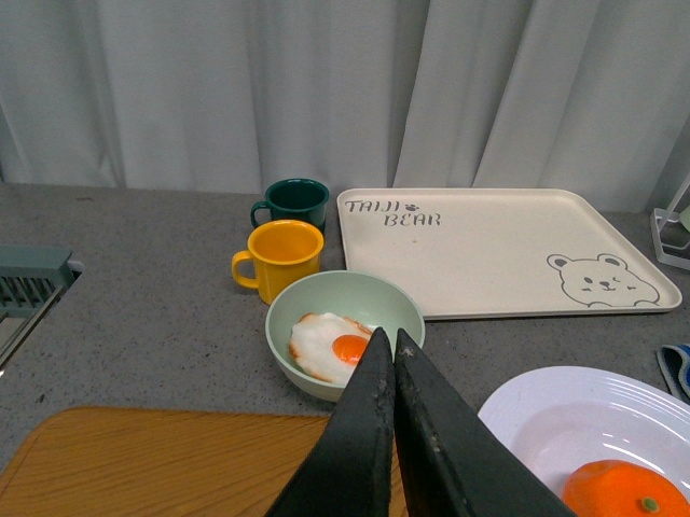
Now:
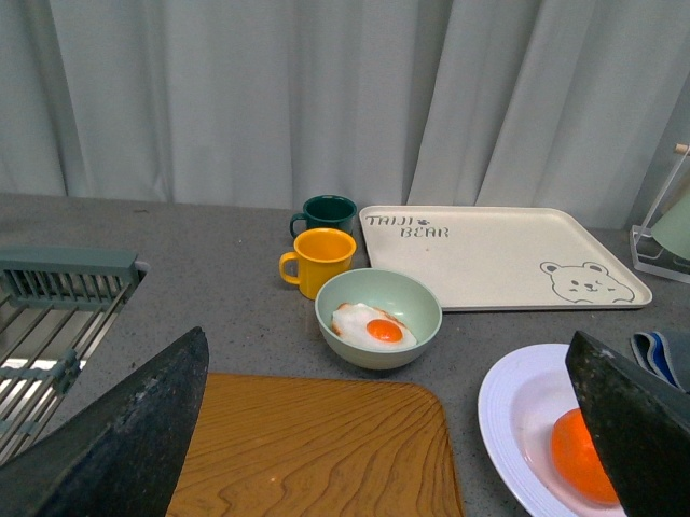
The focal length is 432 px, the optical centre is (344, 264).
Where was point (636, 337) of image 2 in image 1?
[664, 351]
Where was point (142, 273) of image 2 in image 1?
[77, 273]
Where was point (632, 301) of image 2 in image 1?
[657, 302]
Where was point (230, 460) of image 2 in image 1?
out of view
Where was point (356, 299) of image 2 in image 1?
[323, 308]
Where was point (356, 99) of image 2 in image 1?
[329, 62]
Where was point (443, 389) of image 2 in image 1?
hidden
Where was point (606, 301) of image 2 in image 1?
[626, 303]
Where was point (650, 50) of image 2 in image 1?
out of view
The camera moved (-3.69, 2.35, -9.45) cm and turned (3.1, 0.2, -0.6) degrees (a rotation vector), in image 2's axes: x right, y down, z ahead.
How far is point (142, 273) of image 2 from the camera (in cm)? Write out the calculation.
Match in image 1: (77, 273)
Lens distortion: small
Corrected for the turn = (77, 273) rotated by (-3.1, -0.2, 0.6) degrees = (74, 294)
Shift in x = 74 - 142 = -68 px
Pixels from centre = 74 - 344 = -270 px
Depth = (focal length × move right - pixels from centre × move ahead) / shift = (432 × (-3.69) - (-270) × (-9.45)) / (-68) = (-1594.08 - 2551.5) / (-68) = -4145.58 / (-68) = 61.0 cm
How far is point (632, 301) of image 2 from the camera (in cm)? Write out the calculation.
Match in image 1: (657, 302)
Lens distortion: small
Corrected for the turn = (657, 302) rotated by (-3.1, -0.2, 0.6) degrees = (656, 329)
Shift in y = 329 - 301 = 28 px
Pixels from centre = 329 - 264 = 65 px
Depth = (focal length × move down - pixels from centre × move ahead) / shift = (432 × 2.35 - 65 × (-9.45)) / 28 = (1015.2 - (-614.25)) / 28 = 1629.45 / 28 = 58.2 cm
